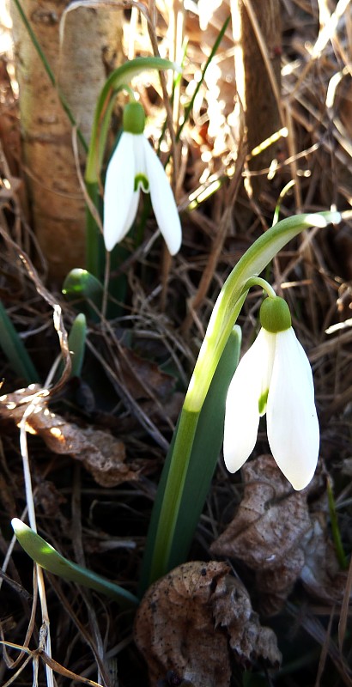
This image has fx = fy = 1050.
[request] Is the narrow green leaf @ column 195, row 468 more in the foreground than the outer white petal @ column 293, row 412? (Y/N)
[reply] N.
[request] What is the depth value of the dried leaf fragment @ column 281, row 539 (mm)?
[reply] About 176 mm.
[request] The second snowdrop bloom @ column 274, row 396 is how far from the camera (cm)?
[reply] About 14.1 cm.
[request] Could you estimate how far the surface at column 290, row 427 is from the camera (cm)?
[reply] About 14.1 cm.
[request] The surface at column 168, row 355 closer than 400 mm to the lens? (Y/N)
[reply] Y.
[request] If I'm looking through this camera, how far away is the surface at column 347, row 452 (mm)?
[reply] About 197 mm.
